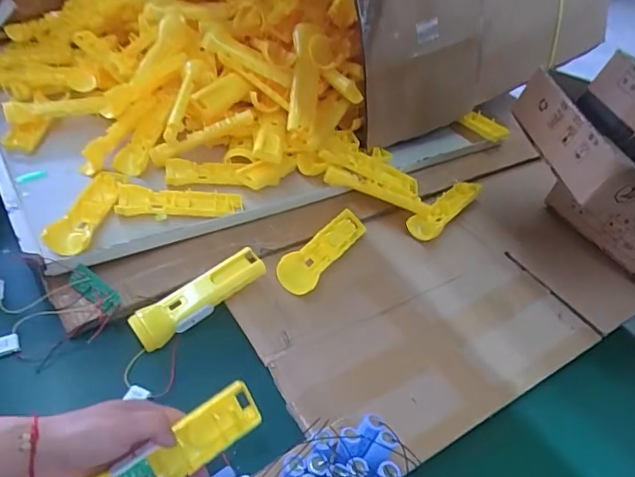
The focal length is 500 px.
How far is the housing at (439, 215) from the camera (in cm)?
76.9
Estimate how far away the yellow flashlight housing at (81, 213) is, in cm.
62.9
